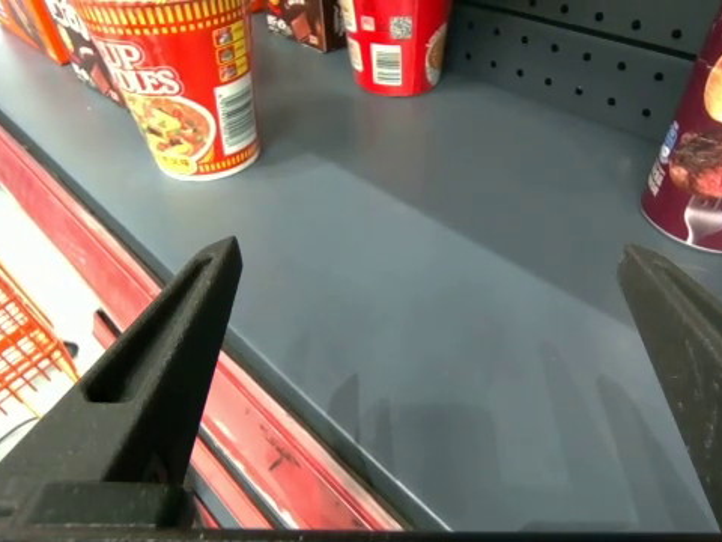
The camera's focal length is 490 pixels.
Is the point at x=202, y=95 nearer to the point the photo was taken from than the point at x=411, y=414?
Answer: No
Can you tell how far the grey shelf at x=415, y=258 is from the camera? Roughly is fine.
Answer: 0.22 m
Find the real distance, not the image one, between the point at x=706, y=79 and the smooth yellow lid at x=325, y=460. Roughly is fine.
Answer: Not in view
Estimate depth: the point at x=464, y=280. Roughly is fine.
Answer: 0.21 m
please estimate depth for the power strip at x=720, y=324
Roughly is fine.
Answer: No power strip visible
